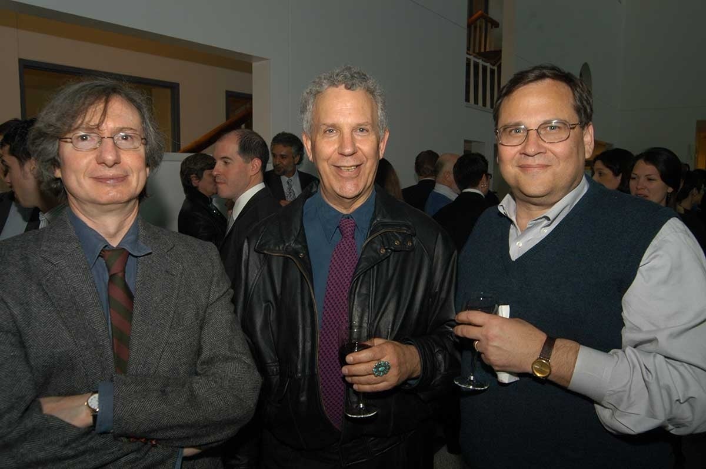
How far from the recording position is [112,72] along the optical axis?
7.56 m

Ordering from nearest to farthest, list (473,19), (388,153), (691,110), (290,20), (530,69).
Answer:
(530,69), (290,20), (388,153), (473,19), (691,110)

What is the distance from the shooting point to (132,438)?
139cm

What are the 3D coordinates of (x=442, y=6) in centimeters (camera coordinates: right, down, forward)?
(162, -413, 895)

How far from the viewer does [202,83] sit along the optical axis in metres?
8.95

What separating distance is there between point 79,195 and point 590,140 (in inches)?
66.4

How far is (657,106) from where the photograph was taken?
15656mm

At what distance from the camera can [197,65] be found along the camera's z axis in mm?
8797

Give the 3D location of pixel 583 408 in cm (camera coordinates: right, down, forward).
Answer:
(72, 54, 154)

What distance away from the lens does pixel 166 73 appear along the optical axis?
838 centimetres

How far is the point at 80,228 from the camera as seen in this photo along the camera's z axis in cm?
156

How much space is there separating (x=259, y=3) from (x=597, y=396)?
5205 millimetres

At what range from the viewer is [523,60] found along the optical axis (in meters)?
11.1

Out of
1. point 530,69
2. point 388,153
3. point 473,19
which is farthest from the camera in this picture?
point 473,19

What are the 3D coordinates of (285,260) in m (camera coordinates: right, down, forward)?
(-0.26, 0.10, 1.86)

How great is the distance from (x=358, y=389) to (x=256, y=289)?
1.80 feet

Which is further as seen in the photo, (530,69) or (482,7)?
(482,7)

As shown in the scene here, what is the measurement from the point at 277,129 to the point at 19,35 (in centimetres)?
372

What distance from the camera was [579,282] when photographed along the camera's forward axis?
1.54 metres

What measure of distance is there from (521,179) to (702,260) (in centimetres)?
56

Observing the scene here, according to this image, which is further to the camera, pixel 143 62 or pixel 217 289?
pixel 143 62

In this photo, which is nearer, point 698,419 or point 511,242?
point 698,419

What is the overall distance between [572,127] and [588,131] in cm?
12
